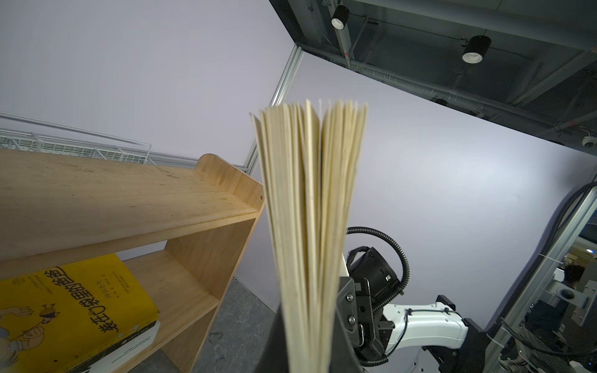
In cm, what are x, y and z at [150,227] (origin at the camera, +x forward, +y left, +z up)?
(24.0, 17.4, -4.6)

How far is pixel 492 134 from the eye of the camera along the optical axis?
68.0cm

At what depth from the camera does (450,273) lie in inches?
27.67

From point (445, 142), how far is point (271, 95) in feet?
2.238

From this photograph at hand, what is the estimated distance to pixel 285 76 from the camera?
2.925 feet

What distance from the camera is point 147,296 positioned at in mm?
326

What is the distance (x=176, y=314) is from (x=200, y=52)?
1.893ft

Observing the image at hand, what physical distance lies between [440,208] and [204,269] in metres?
0.746

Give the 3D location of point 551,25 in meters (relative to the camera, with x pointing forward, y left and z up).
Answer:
(1.546, -1.841, 1.098)

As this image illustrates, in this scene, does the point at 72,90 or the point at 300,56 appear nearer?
the point at 72,90

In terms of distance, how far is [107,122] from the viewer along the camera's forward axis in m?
0.444

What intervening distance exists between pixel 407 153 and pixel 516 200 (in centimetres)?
34.2

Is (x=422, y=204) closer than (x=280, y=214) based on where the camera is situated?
No

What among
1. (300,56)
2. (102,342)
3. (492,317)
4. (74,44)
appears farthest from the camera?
(300,56)

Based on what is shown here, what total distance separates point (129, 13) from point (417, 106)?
0.830m

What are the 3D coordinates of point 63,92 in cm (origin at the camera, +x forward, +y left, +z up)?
(37.1, 42.3, 15.1)

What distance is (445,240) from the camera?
711 mm

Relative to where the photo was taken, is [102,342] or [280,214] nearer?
[280,214]

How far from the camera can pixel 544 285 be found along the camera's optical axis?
1.971 feet

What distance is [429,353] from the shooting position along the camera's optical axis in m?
0.448

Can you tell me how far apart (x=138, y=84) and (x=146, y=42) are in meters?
0.083

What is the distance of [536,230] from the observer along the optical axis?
0.630 metres

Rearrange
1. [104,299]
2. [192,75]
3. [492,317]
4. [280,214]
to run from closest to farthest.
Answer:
[280,214], [104,299], [192,75], [492,317]
